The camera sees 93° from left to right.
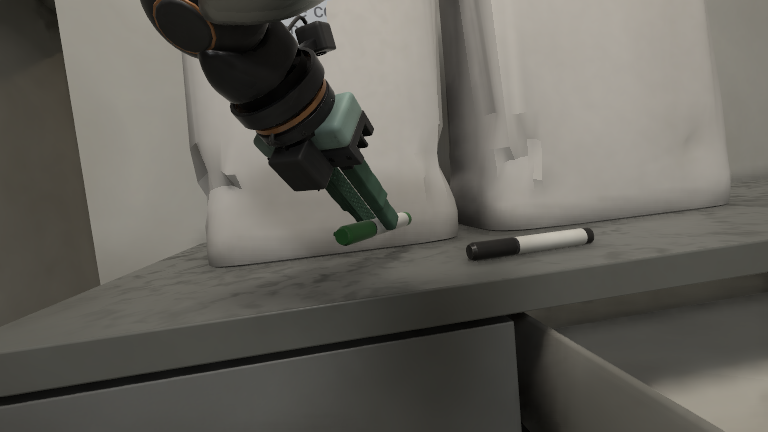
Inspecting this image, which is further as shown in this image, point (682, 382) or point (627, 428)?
point (682, 382)

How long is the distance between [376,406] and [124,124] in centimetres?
77.5

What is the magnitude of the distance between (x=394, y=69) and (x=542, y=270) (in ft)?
1.057

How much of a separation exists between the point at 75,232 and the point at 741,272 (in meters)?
2.671

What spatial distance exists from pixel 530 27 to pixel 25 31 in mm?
2503

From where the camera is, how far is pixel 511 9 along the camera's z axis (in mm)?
501

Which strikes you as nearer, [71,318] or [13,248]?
[71,318]

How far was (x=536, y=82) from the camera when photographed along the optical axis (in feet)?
1.658

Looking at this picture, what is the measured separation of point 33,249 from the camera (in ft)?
5.713

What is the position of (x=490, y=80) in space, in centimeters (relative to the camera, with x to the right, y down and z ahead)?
(15.1, -19.2, 51.8)

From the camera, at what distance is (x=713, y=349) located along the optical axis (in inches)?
17.82

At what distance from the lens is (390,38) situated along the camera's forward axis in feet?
1.576

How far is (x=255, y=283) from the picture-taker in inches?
13.68

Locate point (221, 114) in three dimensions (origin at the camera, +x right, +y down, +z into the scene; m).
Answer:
(-0.197, -0.123, 0.442)

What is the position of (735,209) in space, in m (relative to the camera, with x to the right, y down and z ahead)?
(0.493, -0.009, 0.513)

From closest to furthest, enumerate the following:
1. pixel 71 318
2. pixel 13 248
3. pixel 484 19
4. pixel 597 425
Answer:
pixel 597 425 < pixel 71 318 < pixel 484 19 < pixel 13 248

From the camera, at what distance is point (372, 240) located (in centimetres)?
46.5

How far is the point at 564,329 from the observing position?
55.0 centimetres

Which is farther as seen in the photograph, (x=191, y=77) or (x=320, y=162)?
(x=191, y=77)

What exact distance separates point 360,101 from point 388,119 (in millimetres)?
43

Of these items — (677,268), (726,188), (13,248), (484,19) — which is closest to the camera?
(677,268)

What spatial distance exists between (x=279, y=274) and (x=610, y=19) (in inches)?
22.49

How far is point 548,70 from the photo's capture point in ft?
1.673
